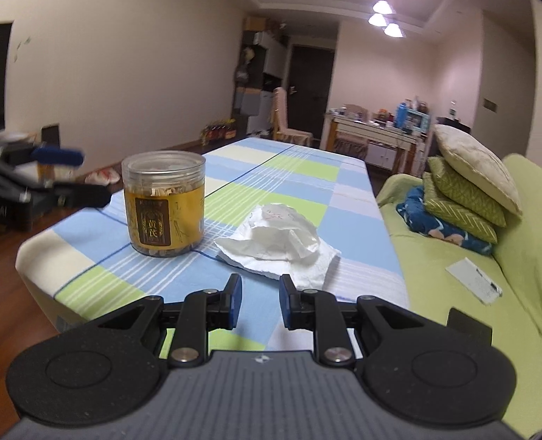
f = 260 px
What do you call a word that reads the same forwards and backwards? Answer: A palindrome
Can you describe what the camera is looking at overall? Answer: A gripper's dark jaws reach over a table or padded surface with a pastel striped and checked cover, where a clear container with a yellowish lower part and a crumpled white cloth or paper sit. To the right is a light green sofa with cushions. Behind them the room continues with a wooden table, a chair and shelving.
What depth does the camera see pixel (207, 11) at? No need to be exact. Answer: It's 3012 mm away.
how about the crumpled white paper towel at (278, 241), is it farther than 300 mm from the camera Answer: No
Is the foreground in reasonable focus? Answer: Yes, the nearby items are reasonably clear, though the dark shape at the left edge looks blurred.
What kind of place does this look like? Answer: A living room in a home
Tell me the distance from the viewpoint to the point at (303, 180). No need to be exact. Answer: Around 567 mm.
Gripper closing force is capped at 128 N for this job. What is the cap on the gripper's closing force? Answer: The closing force is capped at 128 N.
